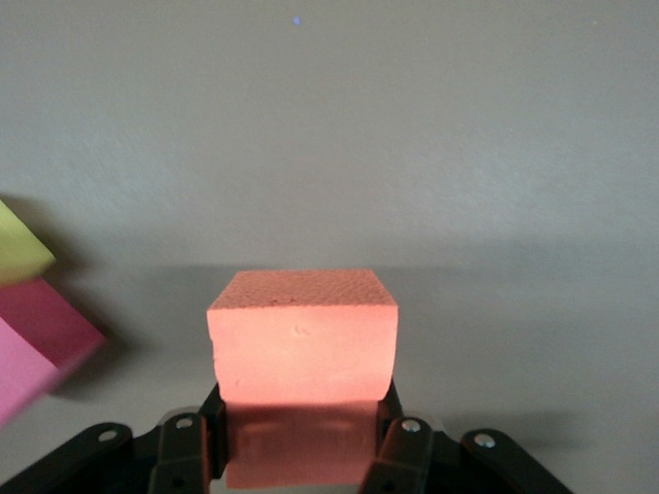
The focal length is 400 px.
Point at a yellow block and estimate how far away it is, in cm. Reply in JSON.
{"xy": [26, 257], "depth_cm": 24.4}
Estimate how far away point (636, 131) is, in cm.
29.8
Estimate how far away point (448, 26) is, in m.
0.279
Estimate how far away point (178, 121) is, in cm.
27.0
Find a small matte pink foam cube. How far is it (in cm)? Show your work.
Pixel: (301, 337)
Opposite edges: (211, 338), (396, 335)
Apparent size = sqrt((396 - 211)^2 + (338 - 335)^2) = 185 px
True size ≈ 5.6 cm
Depth = focal length * true size / apparent size = 400 * 5.6 / 185 = 12.1 cm
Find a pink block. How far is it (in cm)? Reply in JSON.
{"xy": [46, 339], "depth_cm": 23.1}
